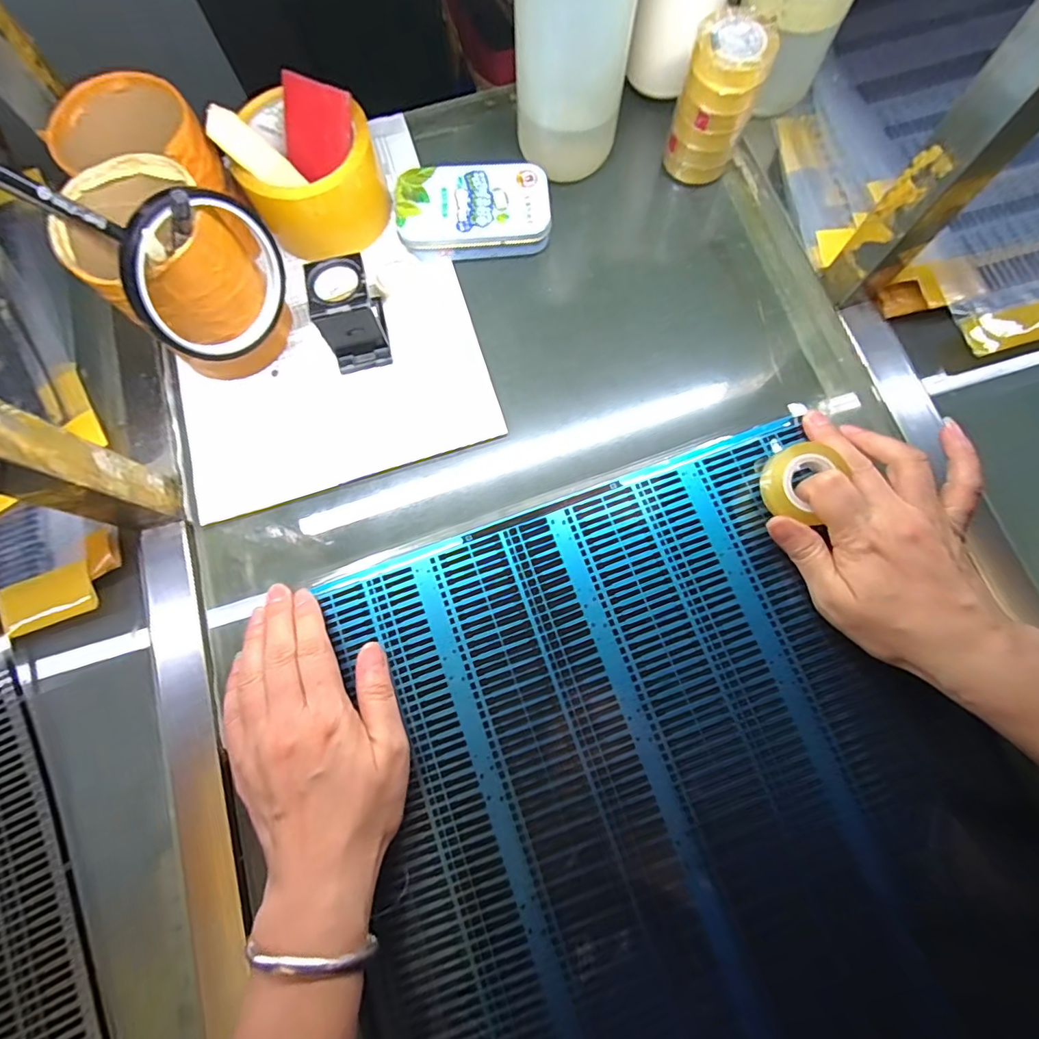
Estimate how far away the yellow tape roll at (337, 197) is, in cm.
34.0
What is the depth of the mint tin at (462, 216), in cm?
35.8
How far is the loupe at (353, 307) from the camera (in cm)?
32.7
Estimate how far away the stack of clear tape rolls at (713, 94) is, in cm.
33.8
